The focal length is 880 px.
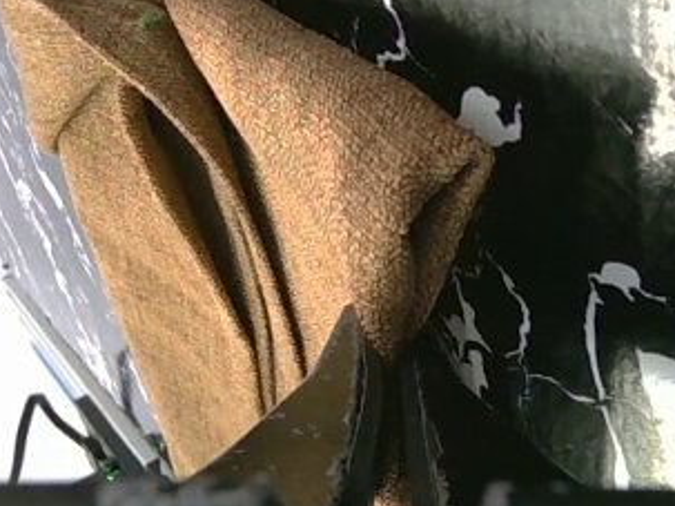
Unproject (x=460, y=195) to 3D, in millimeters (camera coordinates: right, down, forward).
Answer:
(18, -8, 125)

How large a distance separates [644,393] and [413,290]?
1.41 inches

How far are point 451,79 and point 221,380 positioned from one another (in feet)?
0.496

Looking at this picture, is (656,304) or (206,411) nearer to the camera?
(656,304)

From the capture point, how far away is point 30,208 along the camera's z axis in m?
0.506

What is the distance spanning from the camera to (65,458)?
805 mm

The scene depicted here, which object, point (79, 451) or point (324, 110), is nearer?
point (324, 110)

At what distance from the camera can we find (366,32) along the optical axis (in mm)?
139

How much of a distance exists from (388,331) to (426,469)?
0.142 ft

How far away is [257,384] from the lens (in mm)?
240

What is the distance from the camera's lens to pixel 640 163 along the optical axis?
102 mm

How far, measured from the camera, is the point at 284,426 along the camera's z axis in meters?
0.094

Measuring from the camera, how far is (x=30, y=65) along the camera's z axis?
0.697 ft

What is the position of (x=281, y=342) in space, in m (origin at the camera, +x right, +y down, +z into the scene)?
(-0.013, 0.021, 0.208)

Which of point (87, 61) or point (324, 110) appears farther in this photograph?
point (87, 61)

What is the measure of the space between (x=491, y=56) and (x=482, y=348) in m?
0.057

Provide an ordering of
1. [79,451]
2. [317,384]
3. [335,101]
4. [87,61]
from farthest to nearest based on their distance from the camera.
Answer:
[79,451], [87,61], [335,101], [317,384]

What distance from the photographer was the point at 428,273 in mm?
130

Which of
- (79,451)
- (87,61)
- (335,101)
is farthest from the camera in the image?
(79,451)

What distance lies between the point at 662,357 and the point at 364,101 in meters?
0.055

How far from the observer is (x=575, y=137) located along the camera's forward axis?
0.360 feet

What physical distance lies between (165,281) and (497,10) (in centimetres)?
15.5

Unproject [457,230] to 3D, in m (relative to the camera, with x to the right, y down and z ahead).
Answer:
(0.018, -0.003, 0.128)
